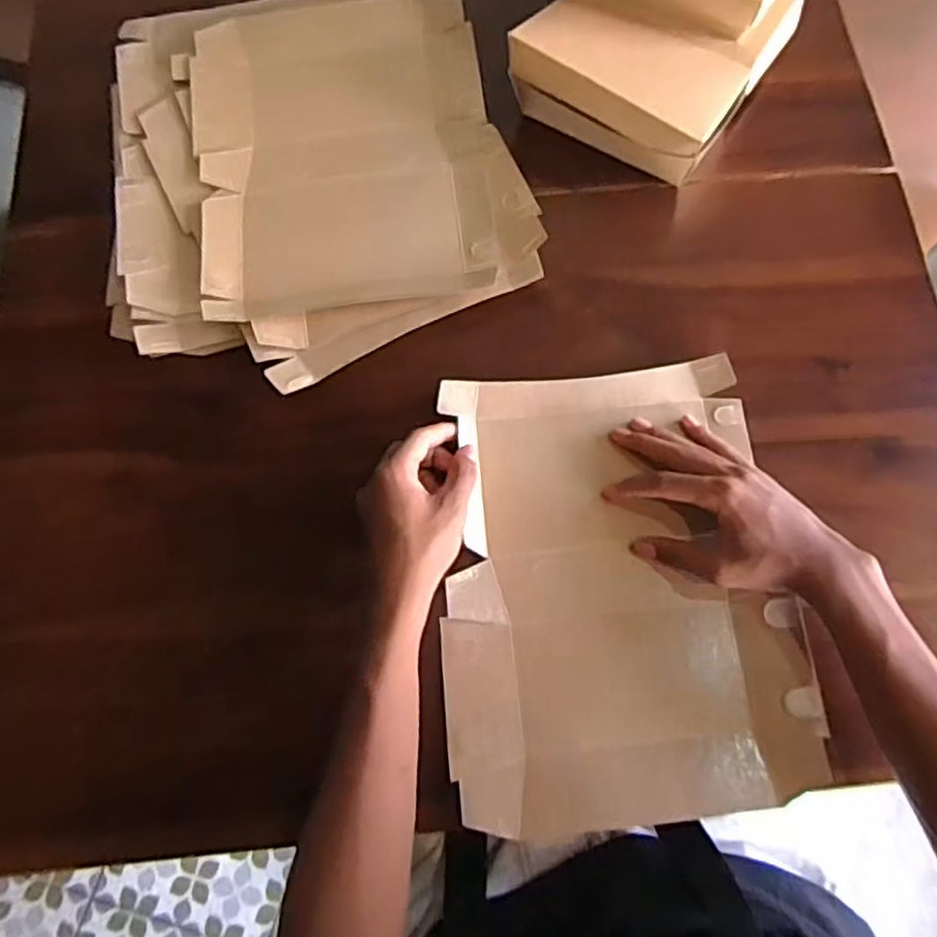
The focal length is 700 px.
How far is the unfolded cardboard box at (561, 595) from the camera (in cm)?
51.5
